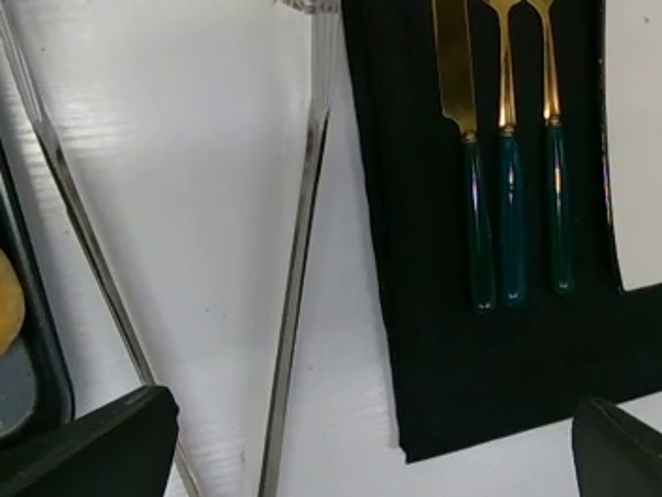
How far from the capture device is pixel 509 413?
36.4 centimetres

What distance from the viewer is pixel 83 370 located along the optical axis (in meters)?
0.318

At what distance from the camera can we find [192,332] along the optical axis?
32.7 cm

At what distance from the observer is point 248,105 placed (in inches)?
12.55

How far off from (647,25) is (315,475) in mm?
265

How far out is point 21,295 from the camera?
0.283 m

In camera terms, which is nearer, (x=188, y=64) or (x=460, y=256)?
(x=188, y=64)

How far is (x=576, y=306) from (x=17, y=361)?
25.8 cm

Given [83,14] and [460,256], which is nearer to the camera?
[83,14]

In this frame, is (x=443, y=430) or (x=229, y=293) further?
(x=443, y=430)

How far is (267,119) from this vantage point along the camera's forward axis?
32.1 centimetres

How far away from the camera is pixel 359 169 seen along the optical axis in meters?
0.335

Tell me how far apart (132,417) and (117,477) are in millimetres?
11

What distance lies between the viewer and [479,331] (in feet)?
1.152

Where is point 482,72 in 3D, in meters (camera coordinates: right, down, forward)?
(0.068, -0.078, 0.333)

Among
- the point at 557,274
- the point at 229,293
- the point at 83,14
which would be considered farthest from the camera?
the point at 557,274

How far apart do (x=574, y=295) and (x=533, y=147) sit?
0.078 meters

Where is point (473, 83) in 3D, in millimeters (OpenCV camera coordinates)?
(64, -73, 332)

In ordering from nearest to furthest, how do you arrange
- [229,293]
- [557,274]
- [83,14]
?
[83,14], [229,293], [557,274]

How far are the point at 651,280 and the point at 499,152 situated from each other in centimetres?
10.3

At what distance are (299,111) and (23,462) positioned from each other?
0.782 feet

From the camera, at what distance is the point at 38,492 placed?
9.8 centimetres

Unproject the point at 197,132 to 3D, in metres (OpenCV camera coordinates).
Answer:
(-0.054, -0.047, 0.315)
